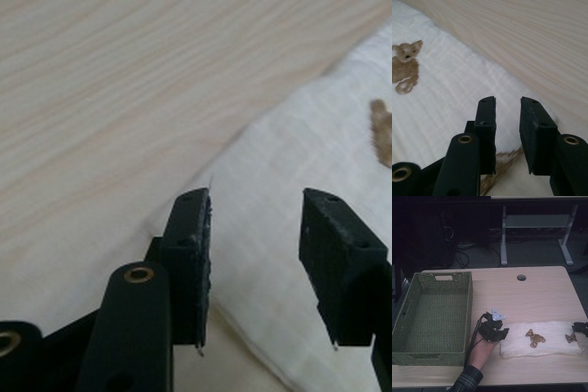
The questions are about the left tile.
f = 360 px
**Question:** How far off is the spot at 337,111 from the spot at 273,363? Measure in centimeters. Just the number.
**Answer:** 13.3

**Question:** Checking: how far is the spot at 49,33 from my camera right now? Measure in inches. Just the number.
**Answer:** 8.7

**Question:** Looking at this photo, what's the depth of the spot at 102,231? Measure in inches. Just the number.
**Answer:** 6.3

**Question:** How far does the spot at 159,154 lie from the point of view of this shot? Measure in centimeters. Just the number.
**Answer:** 17.8

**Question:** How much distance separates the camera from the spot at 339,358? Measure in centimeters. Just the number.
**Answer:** 13.3

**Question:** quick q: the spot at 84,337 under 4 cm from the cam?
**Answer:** No.

